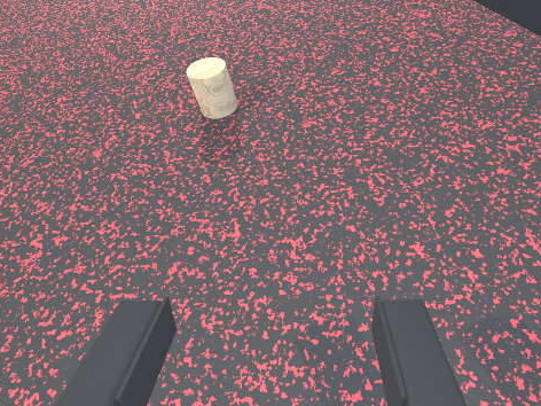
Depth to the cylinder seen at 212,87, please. 26.1 centimeters
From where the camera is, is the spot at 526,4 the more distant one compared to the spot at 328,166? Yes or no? yes
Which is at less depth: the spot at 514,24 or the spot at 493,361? the spot at 493,361
